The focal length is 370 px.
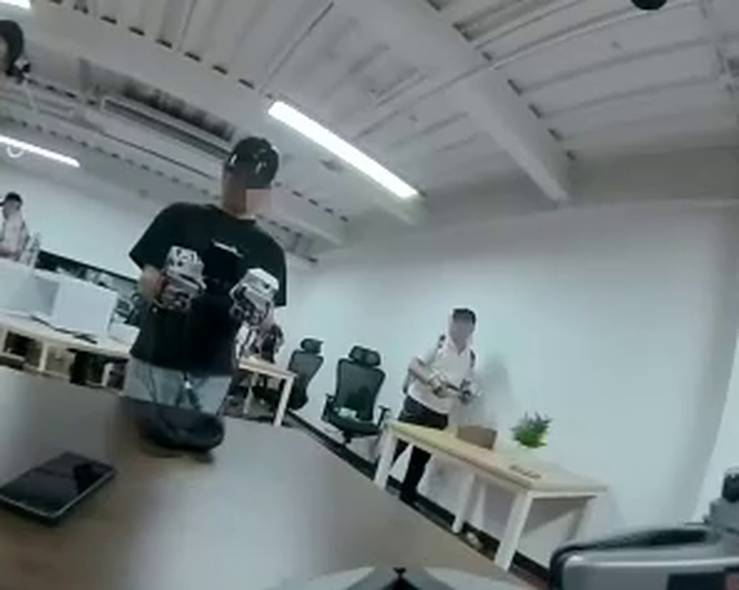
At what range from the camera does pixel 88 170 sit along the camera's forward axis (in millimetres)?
4630

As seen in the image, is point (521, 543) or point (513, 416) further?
point (513, 416)

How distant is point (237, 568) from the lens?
0.293 meters

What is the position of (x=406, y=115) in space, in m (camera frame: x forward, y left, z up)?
(2.916, -0.276, 1.416)

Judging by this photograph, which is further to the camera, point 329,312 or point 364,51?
point 329,312

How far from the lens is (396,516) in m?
0.564

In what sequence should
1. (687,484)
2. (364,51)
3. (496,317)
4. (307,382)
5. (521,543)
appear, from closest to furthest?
(687,484) < (521,543) < (364,51) < (496,317) < (307,382)

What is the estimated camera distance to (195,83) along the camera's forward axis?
287.1cm

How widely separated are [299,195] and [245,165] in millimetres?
3958

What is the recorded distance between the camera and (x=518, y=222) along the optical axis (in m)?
3.016

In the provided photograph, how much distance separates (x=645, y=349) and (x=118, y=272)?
618.6 cm

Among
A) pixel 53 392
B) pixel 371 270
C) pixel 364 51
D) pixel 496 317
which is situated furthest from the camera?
pixel 371 270

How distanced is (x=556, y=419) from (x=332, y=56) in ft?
9.583

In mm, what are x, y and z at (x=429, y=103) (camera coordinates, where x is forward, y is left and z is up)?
(2703, -418, 1421)

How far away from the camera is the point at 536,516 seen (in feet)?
6.390

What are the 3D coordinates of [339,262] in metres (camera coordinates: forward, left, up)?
(5.156, 0.404, 0.443)

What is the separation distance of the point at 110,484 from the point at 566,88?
2.773m

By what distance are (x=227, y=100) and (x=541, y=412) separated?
342.9cm

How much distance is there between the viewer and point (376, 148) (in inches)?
136.38

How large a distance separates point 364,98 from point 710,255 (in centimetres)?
261.0

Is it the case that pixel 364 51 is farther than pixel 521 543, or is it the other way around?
pixel 364 51

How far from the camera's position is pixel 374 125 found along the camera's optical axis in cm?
301.7

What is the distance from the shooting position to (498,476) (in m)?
1.383
